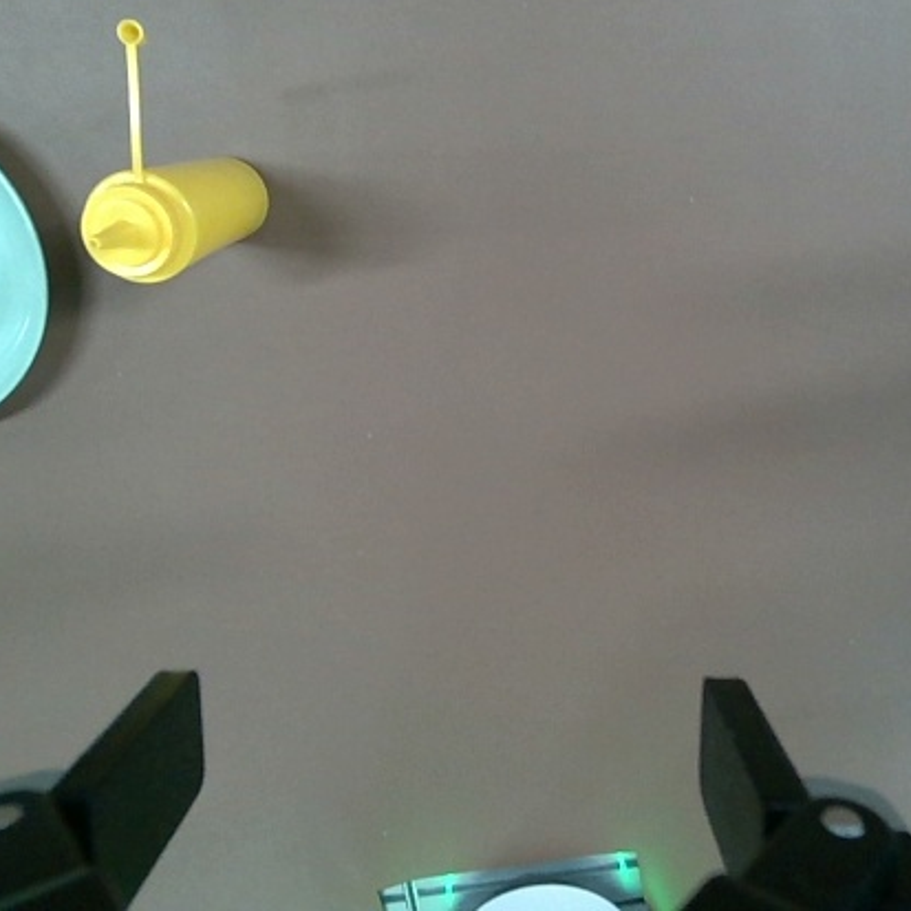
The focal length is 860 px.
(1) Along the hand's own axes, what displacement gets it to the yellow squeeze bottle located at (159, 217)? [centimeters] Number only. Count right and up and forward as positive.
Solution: -13.6, 10.7, 20.7
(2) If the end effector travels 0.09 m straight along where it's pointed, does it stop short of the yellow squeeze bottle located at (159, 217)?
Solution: Yes
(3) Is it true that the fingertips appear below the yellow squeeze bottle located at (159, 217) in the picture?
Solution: Yes
